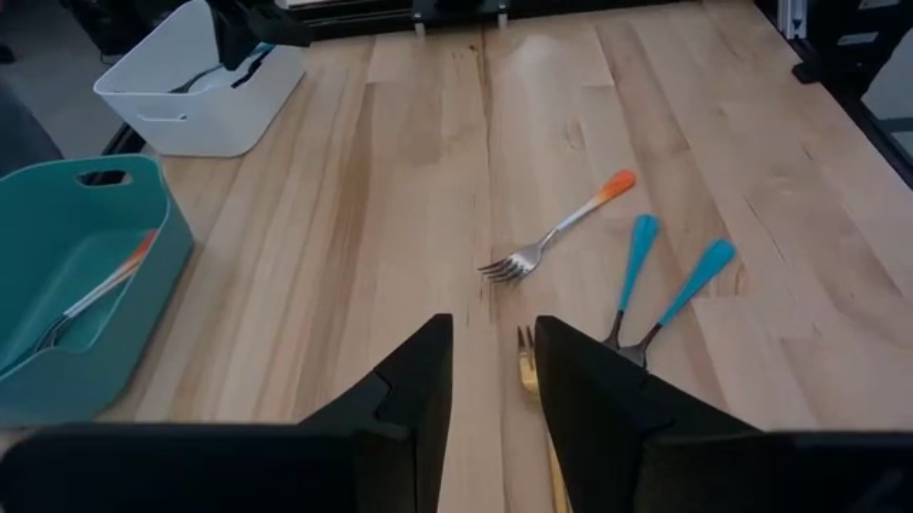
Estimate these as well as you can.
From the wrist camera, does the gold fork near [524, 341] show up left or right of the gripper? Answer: right
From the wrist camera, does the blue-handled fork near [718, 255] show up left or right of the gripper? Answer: right
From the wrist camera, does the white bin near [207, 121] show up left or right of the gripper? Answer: left
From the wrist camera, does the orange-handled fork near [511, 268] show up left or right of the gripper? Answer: right
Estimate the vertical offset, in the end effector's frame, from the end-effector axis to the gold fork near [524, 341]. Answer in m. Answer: 0.106 down
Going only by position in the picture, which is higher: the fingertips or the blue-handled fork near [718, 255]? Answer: the blue-handled fork near [718, 255]
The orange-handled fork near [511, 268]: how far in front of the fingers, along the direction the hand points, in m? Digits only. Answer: 0.237
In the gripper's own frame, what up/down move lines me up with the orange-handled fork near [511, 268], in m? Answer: 0.072 down
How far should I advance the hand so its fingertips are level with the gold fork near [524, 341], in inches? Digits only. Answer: 7.3
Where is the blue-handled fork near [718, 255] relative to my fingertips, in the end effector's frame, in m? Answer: 0.183 right; 0.059 down; 0.229 forward
